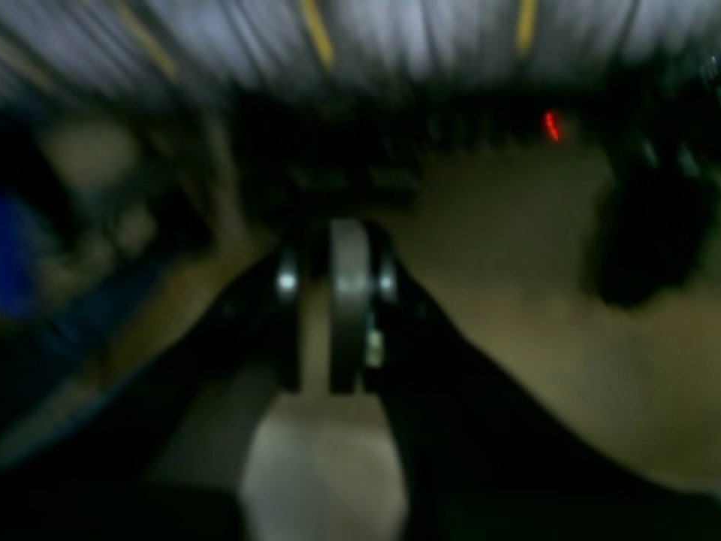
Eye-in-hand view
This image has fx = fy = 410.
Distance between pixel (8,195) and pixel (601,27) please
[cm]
Around 23.4 cm.
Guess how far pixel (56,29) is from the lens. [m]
Around 0.100 m.
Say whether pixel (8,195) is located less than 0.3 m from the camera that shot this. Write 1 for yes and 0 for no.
1
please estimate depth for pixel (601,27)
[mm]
Roughly 80 mm from the viewpoint.
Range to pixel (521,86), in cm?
About 8.9 cm.
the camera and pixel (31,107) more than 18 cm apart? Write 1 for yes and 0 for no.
0
